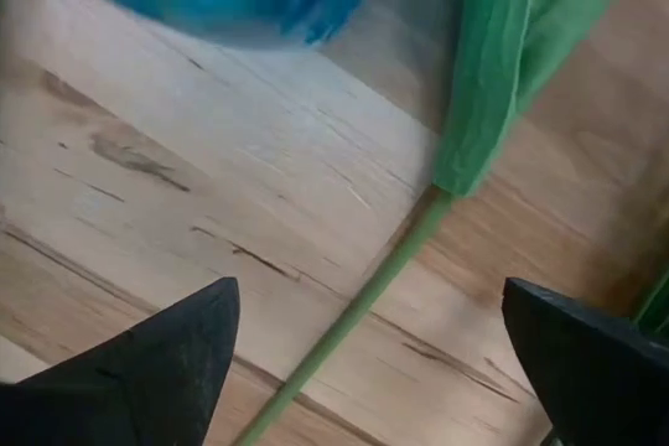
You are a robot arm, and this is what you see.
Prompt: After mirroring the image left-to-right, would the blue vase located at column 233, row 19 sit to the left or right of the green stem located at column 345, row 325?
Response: right

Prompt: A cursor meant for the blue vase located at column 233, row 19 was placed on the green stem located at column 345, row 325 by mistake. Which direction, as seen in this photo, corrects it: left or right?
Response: left

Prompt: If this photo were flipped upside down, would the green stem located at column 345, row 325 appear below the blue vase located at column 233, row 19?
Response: no

